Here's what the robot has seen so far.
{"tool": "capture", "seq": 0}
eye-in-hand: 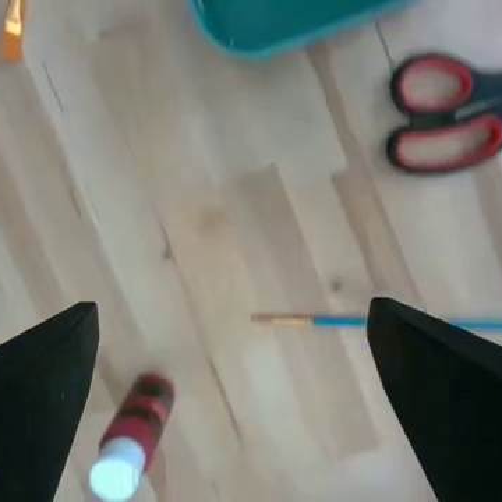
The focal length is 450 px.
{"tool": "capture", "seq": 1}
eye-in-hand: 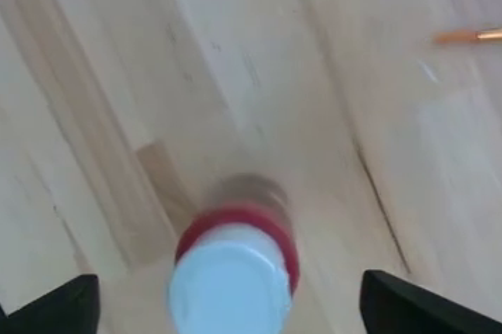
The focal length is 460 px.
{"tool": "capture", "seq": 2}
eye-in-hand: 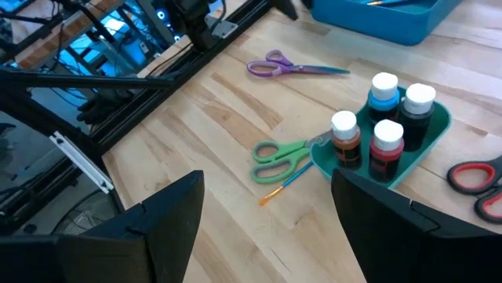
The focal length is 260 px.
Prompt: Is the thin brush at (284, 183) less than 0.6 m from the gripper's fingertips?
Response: yes

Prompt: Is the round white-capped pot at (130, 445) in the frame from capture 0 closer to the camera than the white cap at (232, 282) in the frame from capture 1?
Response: no

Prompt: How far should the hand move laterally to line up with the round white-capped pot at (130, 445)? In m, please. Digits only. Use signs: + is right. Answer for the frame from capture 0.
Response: -0.051

